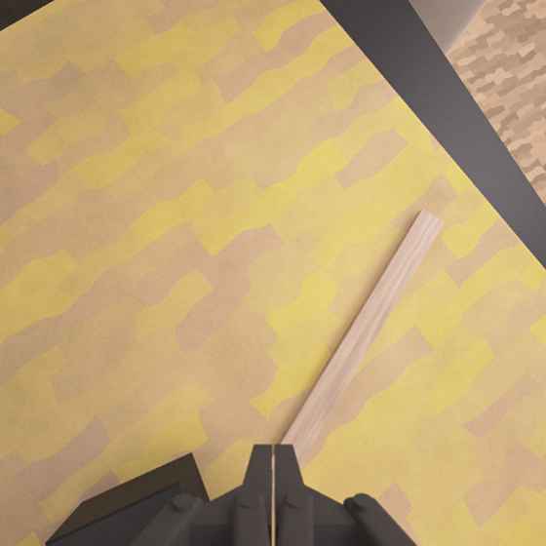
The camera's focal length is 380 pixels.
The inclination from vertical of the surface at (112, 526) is 90°.
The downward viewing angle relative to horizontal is 81°.
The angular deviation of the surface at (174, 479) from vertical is 1°.
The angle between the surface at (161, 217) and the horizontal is 0°.
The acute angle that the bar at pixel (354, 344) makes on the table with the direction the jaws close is 57°.
